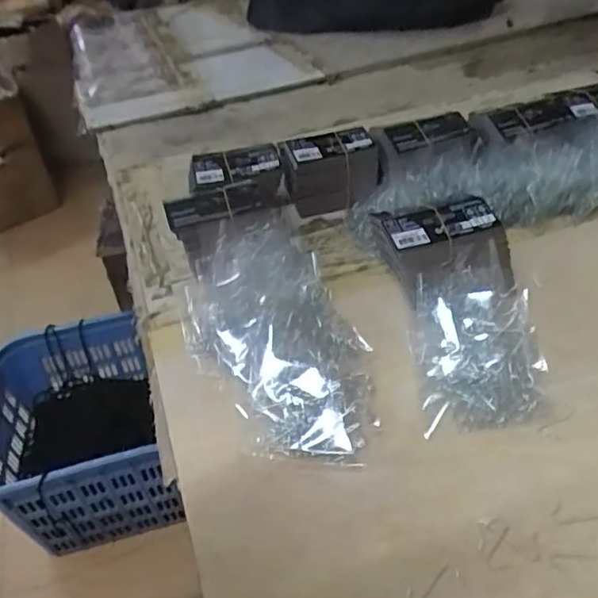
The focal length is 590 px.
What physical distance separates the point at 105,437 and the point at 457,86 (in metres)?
0.999

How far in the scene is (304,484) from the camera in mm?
399

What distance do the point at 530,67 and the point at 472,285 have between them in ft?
2.409

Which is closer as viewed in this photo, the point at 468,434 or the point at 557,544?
the point at 557,544

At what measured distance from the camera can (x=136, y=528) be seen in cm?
112.9

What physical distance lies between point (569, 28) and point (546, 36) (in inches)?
1.62

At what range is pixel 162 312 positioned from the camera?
0.572 metres

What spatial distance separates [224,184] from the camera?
0.642 meters

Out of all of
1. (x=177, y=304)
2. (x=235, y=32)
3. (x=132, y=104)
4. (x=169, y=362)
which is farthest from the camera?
(x=235, y=32)

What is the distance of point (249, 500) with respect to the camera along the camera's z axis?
0.395 metres

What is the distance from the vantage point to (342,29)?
4.266ft

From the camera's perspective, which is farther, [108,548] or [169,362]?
[108,548]

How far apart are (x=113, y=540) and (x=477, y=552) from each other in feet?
3.206

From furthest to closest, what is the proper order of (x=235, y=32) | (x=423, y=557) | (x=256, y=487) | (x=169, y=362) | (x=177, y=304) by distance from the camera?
(x=235, y=32), (x=177, y=304), (x=169, y=362), (x=256, y=487), (x=423, y=557)

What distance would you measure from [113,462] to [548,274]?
751 mm

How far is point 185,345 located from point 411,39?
37.45 inches

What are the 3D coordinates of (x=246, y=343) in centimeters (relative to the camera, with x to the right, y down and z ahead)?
(-4.3, 3.6, 48.2)

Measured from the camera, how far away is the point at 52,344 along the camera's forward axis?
4.224 ft

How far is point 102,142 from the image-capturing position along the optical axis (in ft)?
3.285

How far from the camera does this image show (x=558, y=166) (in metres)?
0.599

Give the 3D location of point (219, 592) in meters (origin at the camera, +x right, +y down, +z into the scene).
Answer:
(-0.047, 0.173, 0.347)

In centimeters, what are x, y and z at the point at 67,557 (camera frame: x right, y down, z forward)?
(-45.3, 50.7, 115.2)
